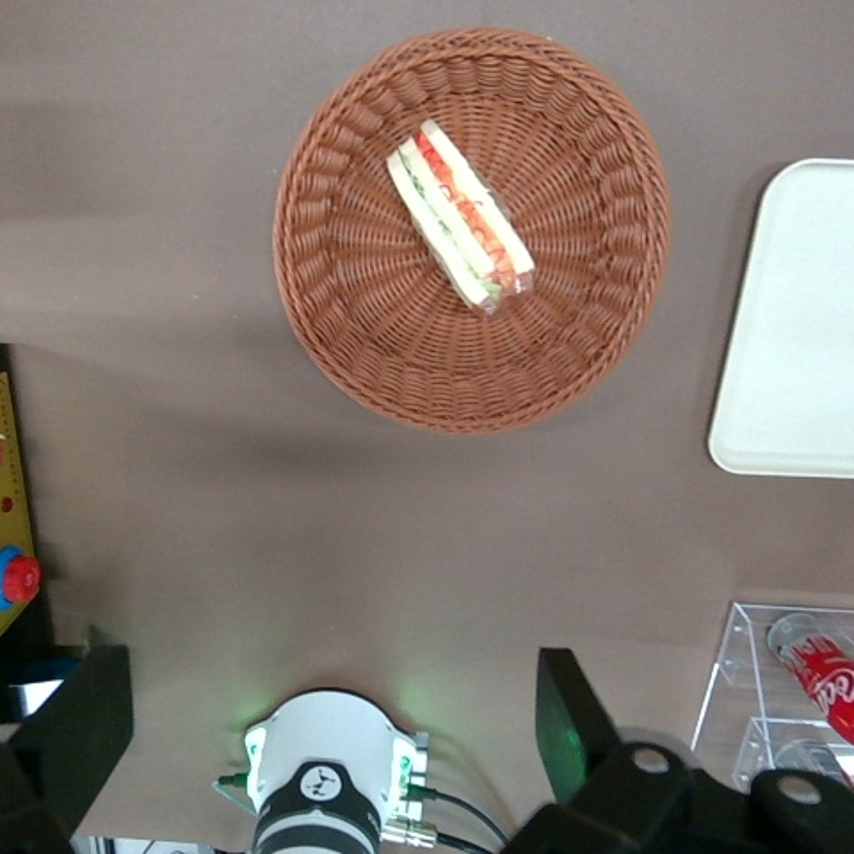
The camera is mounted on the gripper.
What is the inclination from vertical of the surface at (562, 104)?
Around 27 deg
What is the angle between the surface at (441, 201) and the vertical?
Around 45 deg
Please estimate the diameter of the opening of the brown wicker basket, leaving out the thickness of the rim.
Around 27.3 cm
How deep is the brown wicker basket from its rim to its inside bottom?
Around 4.6 cm
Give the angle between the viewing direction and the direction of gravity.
Around 21 deg
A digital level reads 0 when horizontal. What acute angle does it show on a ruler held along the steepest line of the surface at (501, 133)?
Around 4 deg
